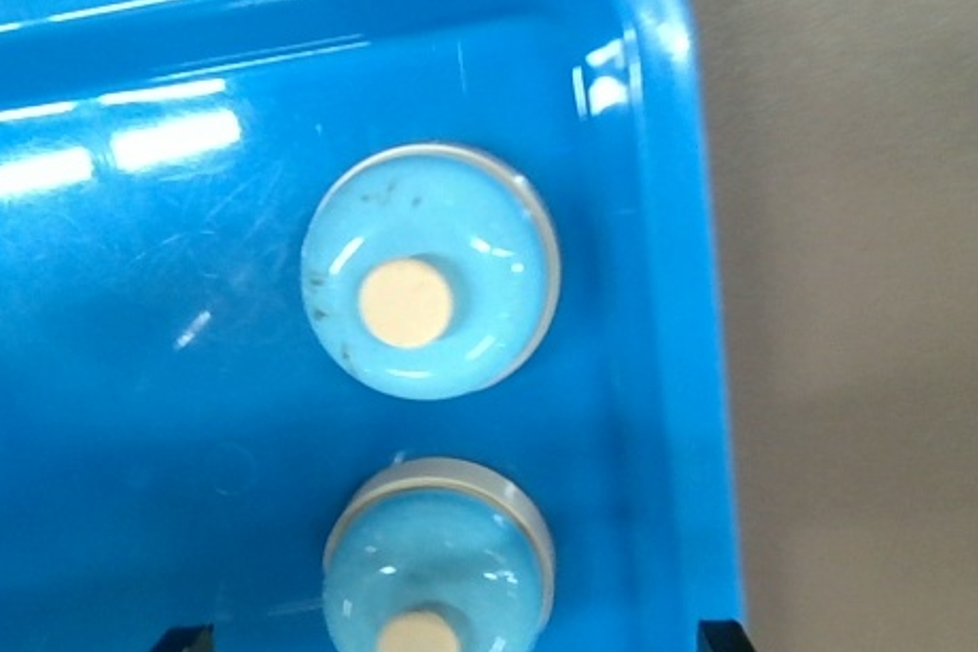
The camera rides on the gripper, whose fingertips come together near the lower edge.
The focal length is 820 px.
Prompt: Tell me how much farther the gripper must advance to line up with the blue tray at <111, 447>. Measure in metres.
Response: 0.076m

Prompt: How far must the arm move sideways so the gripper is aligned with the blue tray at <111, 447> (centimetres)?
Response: 10.4cm left

